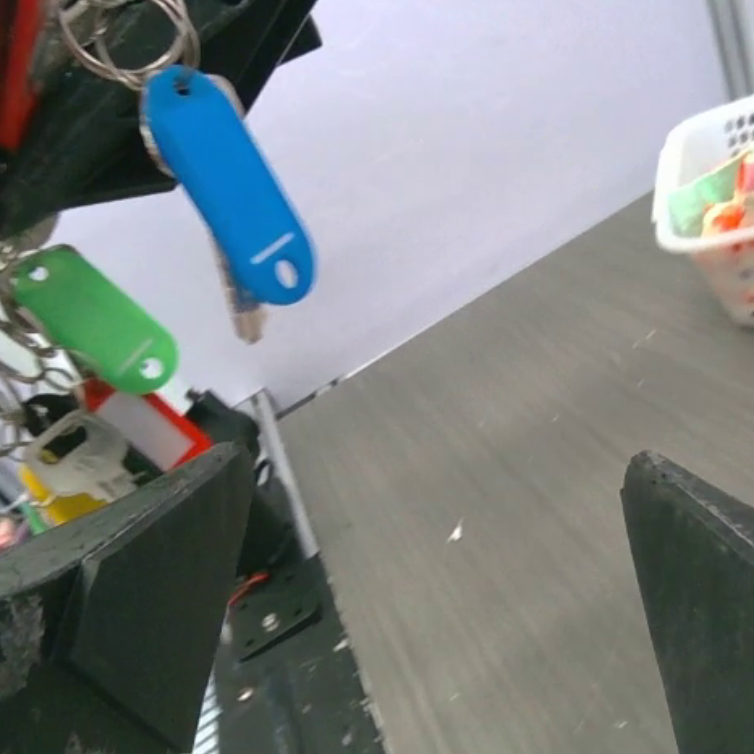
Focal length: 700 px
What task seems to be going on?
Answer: Possibly handling keys with tags.
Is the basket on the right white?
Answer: Yes, it's white.
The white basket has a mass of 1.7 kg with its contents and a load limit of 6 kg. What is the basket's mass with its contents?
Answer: The basket and its contents have a mass of 1.7 kg.
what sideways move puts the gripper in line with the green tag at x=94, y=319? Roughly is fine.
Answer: Left by 3in
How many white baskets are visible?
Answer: There is one white basket.
